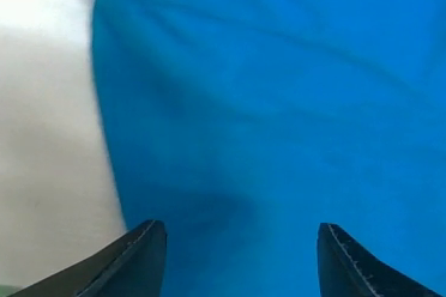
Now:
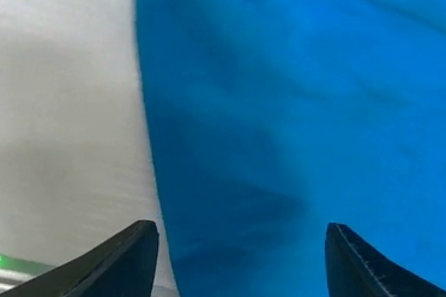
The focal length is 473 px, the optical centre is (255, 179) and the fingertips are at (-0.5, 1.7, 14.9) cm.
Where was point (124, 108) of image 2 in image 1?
[87, 143]
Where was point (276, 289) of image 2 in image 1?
[237, 291]
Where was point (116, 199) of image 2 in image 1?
[84, 223]
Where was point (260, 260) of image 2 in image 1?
[220, 266]
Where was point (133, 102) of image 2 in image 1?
[95, 137]
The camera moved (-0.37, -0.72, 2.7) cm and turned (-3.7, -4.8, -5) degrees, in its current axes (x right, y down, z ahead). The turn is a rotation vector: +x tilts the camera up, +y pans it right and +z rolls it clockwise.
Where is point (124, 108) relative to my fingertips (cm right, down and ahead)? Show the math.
Same point in image 1: (87, 143)
Lens distortion: small
Corrected for the turn = (87, 143) rotated by (3.7, 4.8, 5) degrees = (134, 101)
Parallax in x = 134 - 124 = 10 px
Pixels from centre = 134 - 255 = -121 px
Depth = (focal length * move right - pixels from centre * move ahead) / parallax = (473 * (-0.37) - (-121) * 2.7) / 10 = (-175.01 - (-326.7)) / 10 = 151.69 / 10 = 15.2 cm
Right of the camera = (x - centre x) * depth / focal length = (124 - 255) * 15.2 / 473 = -4.2 cm
Down from the camera = (y - centre y) * depth / focal length = (108 - 179) * 15.2 / 473 = -2.3 cm
Offset = (right, down, depth) - fingertips = (-4.2, -2.3, 15.2) - (-0.5, 1.7, 14.9) = (-3.7, -4.0, 0.3) cm
Would closing now pinch that exact spot? no
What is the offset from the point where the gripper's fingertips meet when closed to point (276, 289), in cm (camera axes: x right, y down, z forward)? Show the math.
Same point in image 1: (237, 291)
Lens distortion: small
Corrected for the turn = (237, 291) rotated by (3.7, 4.8, 5) degrees = (268, 259)
Parallax in y = 259 - 289 = -30 px
Pixels from centre = 259 - 179 = 80 px
Depth = (focal length * move down - pixels from centre * move ahead) / parallax = (473 * (-0.72) - 80 * 2.7) / (-30) = (-340.56 - 216) / (-30) = -556.56 / (-30) = 18.6 cm
Right of the camera = (x - centre x) * depth / focal length = (276 - 255) * 18.6 / 473 = 0.8 cm
Down from the camera = (y - centre y) * depth / focal length = (289 - 179) * 18.6 / 473 = 4.3 cm
Offset = (right, down, depth) - fingertips = (0.8, 4.3, 18.6) - (-0.5, 1.7, 14.9) = (1.3, 2.6, 3.7) cm
Would closing now pinch that exact spot? no
